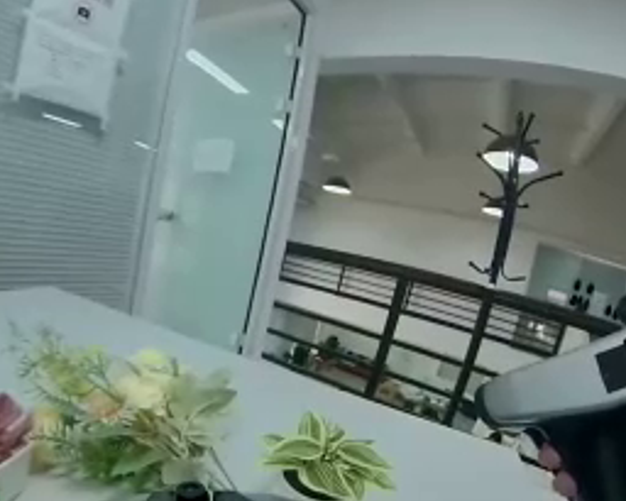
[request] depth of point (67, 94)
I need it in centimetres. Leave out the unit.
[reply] 90.5
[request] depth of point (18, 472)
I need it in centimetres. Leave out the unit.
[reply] 16.3
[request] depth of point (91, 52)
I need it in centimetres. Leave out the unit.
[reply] 95.3
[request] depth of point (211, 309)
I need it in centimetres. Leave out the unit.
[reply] 205.0
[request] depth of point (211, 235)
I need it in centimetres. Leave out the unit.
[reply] 199.0
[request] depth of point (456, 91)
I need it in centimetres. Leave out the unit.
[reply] 389.1
